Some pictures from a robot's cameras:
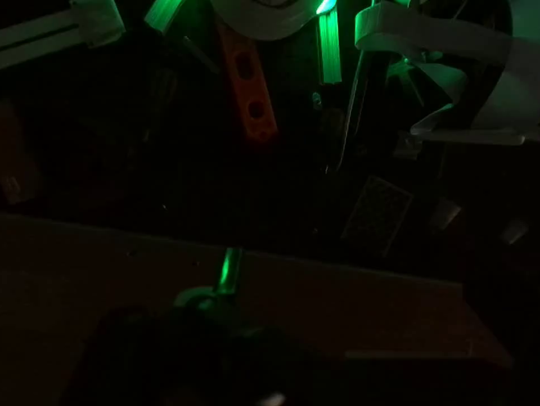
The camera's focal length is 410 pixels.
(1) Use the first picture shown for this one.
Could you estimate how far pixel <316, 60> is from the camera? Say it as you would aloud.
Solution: Fifty-six centimetres
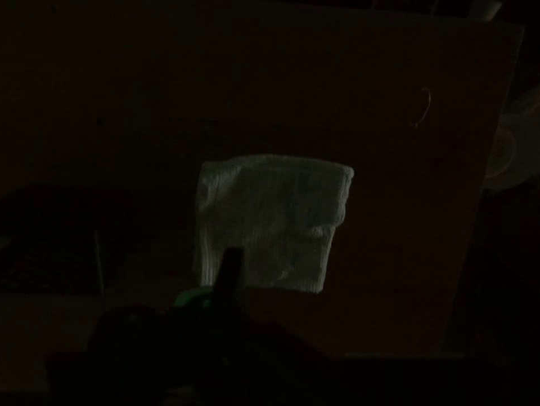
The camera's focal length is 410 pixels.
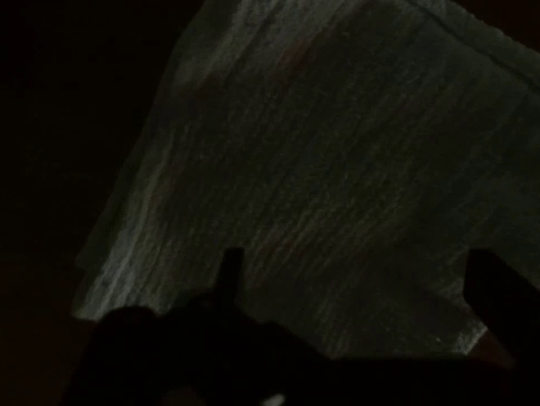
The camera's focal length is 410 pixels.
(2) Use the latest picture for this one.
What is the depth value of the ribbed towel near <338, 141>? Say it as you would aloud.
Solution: Seventeen centimetres
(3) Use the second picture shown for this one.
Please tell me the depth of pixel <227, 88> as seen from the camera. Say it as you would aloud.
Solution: Fifty-two centimetres
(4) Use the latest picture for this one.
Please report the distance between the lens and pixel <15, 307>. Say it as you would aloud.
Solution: Twenty-two centimetres
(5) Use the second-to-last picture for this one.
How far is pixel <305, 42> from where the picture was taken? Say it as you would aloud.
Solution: Fifty centimetres
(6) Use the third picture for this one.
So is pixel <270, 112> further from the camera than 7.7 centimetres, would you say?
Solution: Yes
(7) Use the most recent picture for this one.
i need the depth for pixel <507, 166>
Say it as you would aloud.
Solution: Seventeen centimetres
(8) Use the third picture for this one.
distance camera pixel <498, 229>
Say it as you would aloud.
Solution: Seventeen centimetres
